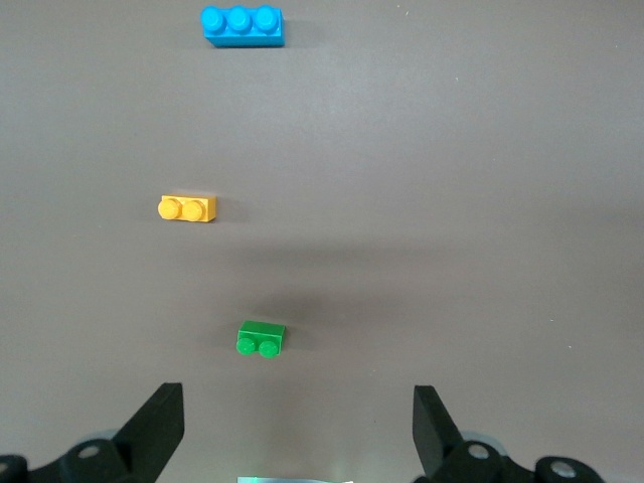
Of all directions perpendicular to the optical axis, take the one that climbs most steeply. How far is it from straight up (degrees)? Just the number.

78

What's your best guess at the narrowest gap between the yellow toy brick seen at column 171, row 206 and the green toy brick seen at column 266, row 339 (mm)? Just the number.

155

